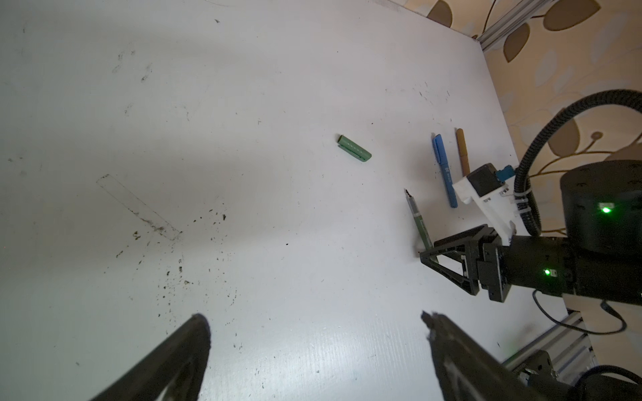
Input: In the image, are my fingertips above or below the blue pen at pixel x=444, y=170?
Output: The fingertips appear below the blue pen at pixel x=444, y=170 in the image.
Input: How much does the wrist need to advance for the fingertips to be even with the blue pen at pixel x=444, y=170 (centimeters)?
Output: I'd say 34.5 centimeters.
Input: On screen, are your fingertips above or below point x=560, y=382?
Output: In the photo, the fingertips are above point x=560, y=382.
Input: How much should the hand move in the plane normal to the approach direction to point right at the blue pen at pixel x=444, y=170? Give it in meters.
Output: Move the gripper 0.243 meters to the right and 0.058 meters down.
